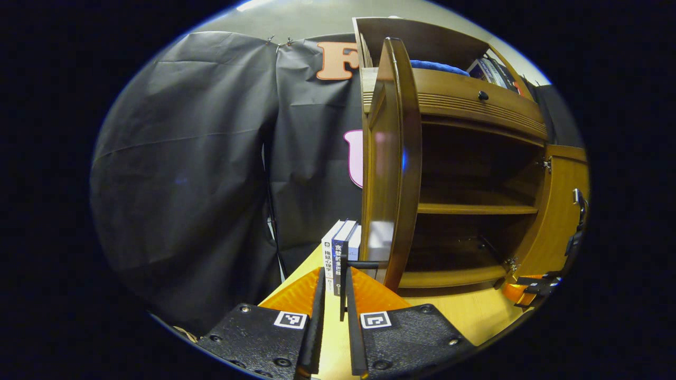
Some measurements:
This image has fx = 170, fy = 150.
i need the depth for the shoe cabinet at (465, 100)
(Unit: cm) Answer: 23.7
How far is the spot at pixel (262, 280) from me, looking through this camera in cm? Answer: 63.6
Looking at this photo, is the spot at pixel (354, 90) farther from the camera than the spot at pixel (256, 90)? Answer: yes
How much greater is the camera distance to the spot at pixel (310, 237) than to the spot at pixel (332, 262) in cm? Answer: 30.9
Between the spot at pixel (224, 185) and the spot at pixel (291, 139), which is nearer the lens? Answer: spot at pixel (224, 185)
